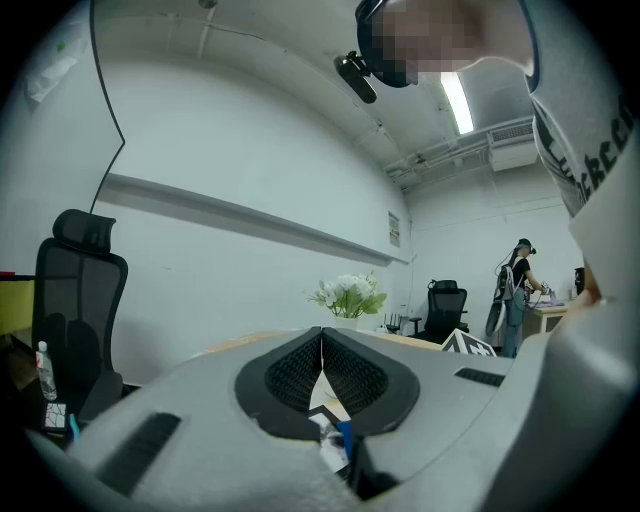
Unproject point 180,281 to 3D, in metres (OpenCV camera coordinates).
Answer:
(-0.925, 0.177, 0.783)

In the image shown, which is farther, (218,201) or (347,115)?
(347,115)

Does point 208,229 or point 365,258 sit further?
point 365,258

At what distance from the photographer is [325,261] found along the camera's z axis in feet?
5.078

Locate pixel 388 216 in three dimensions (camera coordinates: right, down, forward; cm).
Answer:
(110.2, -61.8, 226.0)

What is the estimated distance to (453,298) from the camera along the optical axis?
145.0cm

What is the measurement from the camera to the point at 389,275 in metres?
2.315

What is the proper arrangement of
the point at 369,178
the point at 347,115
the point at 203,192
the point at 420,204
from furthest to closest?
the point at 420,204, the point at 369,178, the point at 347,115, the point at 203,192

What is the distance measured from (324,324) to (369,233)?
121.0 centimetres

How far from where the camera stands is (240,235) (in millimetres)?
1066

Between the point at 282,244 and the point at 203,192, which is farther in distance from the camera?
the point at 282,244

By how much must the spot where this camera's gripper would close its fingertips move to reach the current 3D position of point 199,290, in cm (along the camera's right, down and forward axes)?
(-82.7, 19.0, 74.4)

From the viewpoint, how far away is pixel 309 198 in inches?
51.88

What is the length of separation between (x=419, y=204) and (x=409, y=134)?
1367 mm

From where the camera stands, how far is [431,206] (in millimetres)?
2438

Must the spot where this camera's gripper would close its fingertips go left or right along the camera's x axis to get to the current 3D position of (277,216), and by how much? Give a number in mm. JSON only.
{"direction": "left", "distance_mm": 332}

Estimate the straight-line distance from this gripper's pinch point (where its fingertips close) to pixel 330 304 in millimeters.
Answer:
215

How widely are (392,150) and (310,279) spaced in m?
2.360

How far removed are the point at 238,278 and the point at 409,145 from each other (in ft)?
10.188

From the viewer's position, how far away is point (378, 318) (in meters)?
2.050

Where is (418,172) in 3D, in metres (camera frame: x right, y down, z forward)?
(1.948, -1.632, 2.451)

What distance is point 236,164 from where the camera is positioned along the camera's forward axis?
3.059 ft

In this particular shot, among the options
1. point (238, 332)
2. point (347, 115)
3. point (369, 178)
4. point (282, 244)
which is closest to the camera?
point (238, 332)

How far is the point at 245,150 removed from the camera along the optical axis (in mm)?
975

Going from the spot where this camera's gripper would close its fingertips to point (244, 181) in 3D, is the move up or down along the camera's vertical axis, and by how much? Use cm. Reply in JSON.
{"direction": "up", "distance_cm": 58.7}

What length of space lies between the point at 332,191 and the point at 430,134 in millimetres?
2062

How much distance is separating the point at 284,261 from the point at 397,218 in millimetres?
2187
